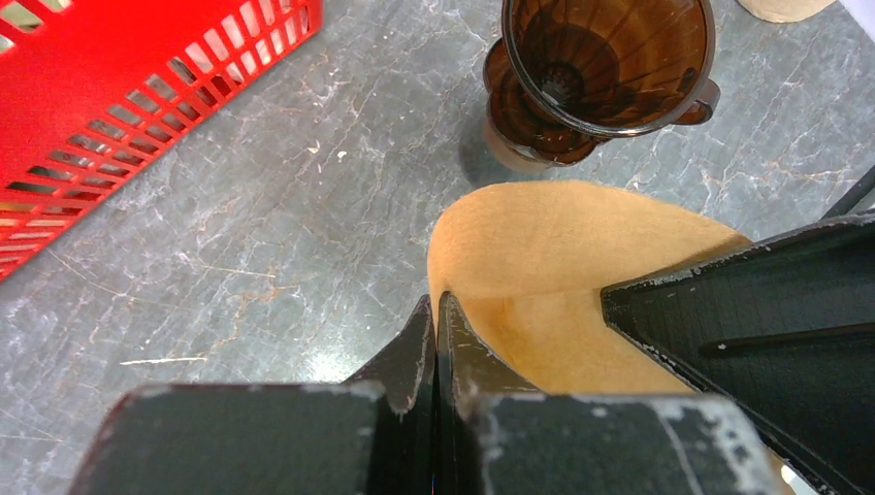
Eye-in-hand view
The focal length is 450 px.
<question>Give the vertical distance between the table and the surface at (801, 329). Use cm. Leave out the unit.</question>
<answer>30.5</answer>
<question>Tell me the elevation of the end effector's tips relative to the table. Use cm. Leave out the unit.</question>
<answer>25.1</answer>
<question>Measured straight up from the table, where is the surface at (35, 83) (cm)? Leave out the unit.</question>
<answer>16.3</answer>
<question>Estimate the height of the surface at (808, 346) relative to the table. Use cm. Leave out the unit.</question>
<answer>30.6</answer>
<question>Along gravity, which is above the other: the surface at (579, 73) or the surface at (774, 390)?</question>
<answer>surface at (774, 390)</answer>
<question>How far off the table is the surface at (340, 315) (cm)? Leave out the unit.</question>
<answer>0.0</answer>
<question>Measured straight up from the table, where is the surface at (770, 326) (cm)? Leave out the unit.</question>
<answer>29.9</answer>
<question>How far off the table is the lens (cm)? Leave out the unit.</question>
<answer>40.1</answer>
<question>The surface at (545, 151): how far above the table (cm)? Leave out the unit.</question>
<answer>13.1</answer>
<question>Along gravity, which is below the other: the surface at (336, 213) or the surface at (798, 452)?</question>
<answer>surface at (336, 213)</answer>
